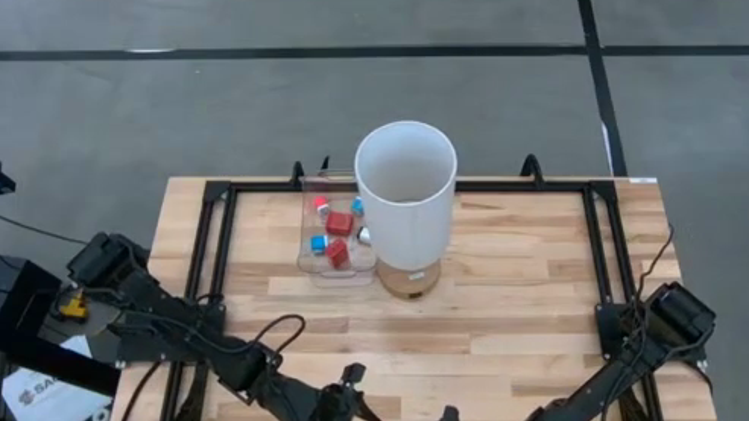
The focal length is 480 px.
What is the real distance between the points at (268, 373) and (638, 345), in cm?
50.6
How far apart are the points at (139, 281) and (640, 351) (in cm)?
66.8
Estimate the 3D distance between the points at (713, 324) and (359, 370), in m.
0.509
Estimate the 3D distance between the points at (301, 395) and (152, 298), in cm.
24.1
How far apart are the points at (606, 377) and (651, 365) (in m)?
0.058
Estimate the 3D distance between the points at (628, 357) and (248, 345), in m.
0.526
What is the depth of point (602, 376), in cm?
65.3
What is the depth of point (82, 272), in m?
0.659
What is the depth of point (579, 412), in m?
0.670
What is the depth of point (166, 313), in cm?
66.2
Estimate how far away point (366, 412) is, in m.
0.770
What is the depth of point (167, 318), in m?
0.663
